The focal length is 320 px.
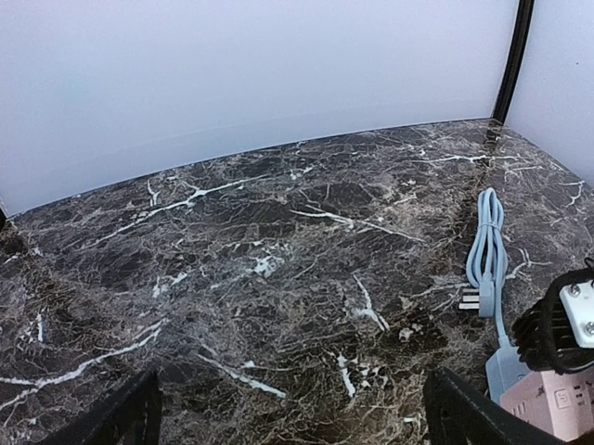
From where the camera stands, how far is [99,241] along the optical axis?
363 mm

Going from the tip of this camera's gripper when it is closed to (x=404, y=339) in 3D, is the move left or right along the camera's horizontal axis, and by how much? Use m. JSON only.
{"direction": "right", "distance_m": 0.104}

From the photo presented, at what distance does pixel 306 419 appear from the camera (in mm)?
217

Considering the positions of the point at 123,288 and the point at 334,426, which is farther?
the point at 123,288

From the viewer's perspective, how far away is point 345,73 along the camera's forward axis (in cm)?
51.6

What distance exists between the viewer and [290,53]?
0.460m

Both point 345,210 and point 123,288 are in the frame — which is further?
point 345,210

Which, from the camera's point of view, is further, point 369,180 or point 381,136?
point 381,136

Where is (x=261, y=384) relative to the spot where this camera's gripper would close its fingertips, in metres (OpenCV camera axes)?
(-0.025, 0.079, 0.148)

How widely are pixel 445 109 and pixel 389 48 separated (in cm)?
23.8

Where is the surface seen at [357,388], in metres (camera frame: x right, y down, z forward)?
(0.057, 0.136, 0.235)

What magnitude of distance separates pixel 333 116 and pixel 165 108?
0.298m

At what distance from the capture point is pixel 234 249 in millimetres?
354

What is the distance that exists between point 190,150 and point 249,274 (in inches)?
10.91

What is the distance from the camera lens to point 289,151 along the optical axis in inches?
20.28

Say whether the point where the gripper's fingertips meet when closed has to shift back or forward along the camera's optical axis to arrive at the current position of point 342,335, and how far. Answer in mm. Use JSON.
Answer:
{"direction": "forward", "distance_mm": 182}

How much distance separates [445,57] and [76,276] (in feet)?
2.494

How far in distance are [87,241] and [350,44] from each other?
51.1 centimetres

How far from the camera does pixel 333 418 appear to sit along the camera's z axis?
8.54 inches

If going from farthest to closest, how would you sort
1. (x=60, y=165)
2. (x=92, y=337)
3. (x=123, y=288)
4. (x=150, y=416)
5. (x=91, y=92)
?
(x=60, y=165), (x=91, y=92), (x=123, y=288), (x=92, y=337), (x=150, y=416)

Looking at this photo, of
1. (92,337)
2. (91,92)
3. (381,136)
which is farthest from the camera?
(381,136)

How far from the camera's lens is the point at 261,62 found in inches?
17.88

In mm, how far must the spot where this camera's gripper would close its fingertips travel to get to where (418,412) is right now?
189

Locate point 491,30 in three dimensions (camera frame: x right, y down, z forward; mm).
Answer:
(477, -456, 549)

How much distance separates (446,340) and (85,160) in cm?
55.4

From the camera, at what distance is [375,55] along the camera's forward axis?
50.9cm

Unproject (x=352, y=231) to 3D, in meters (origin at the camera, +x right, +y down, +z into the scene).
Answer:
(0.075, 0.009, 0.376)
